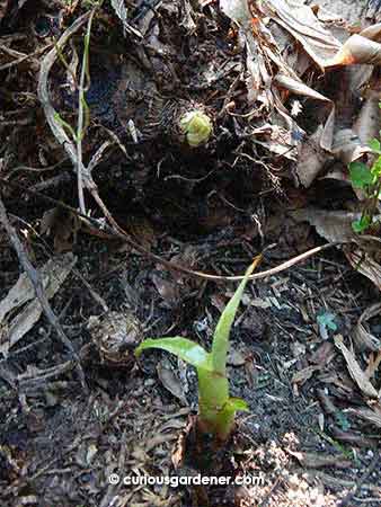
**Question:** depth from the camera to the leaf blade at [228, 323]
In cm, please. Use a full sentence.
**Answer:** The leaf blade at [228, 323] is at a depth of 58 centimeters.

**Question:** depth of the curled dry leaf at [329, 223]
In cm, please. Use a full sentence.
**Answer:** The curled dry leaf at [329, 223] is at a depth of 78 centimeters.

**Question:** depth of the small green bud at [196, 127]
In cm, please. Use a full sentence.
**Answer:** The small green bud at [196, 127] is at a depth of 71 centimeters.

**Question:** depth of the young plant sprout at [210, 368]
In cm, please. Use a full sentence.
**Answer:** The young plant sprout at [210, 368] is at a depth of 59 centimeters.

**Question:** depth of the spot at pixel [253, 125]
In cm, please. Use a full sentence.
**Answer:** The spot at pixel [253, 125] is at a depth of 75 centimeters.

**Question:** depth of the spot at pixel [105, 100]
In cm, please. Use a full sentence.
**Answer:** The spot at pixel [105, 100] is at a depth of 73 centimeters.

